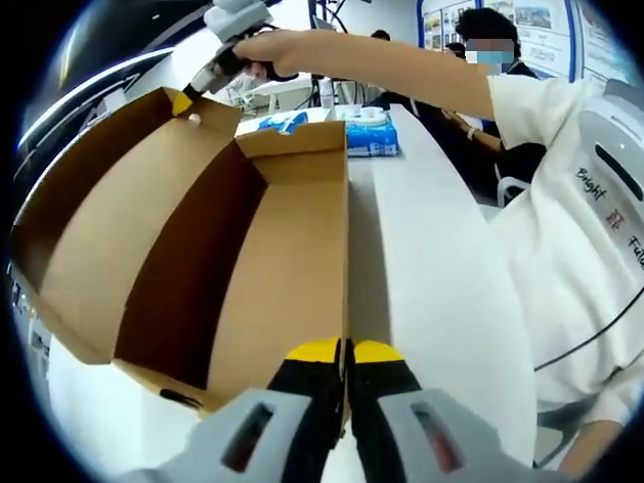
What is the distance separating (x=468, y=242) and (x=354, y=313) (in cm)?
15.3

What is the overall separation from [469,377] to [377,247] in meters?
0.158

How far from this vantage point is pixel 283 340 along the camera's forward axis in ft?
0.541

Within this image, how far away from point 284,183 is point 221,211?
105mm

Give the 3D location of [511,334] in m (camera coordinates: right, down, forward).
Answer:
(0.173, 0.086, 0.127)

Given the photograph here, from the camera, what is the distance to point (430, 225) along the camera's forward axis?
0.748 ft

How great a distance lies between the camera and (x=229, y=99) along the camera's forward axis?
3.312 meters

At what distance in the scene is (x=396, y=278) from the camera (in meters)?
0.192

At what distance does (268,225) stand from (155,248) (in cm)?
13.7

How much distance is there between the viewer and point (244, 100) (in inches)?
131.19

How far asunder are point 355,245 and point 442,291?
0.101 meters

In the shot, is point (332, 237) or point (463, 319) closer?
point (463, 319)

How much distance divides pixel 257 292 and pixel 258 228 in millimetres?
84

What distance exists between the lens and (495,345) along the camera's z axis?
12.7cm

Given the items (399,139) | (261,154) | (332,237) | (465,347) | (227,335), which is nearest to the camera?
(465,347)

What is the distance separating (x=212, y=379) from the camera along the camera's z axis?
14.6cm

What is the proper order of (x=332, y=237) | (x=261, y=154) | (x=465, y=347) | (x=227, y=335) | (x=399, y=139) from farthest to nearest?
(x=399, y=139) → (x=261, y=154) → (x=332, y=237) → (x=227, y=335) → (x=465, y=347)

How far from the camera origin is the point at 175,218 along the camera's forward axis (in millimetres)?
164

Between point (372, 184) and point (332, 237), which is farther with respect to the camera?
point (372, 184)

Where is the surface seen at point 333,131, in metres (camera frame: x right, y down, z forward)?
(0.012, -0.135, 0.240)

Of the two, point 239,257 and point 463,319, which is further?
point 239,257

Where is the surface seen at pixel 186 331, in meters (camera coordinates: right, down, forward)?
(-0.125, 0.080, 0.156)

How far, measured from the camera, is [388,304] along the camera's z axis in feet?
0.583
